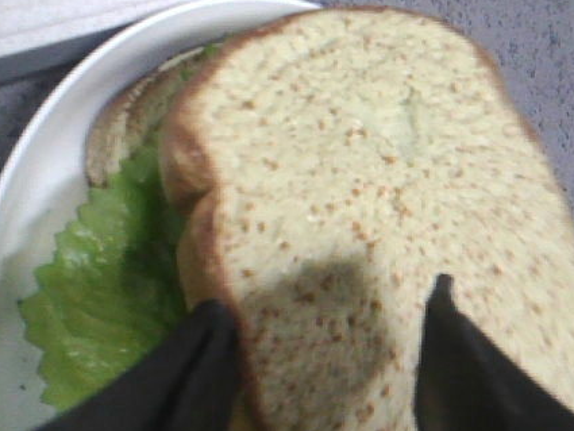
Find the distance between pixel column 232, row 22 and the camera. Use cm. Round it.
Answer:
I'd say 18cm.
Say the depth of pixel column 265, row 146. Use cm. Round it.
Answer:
Somewhere near 14cm.
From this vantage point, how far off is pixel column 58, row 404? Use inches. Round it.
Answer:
6in.
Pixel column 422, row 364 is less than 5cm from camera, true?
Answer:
No
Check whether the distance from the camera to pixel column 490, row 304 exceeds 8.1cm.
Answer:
Yes
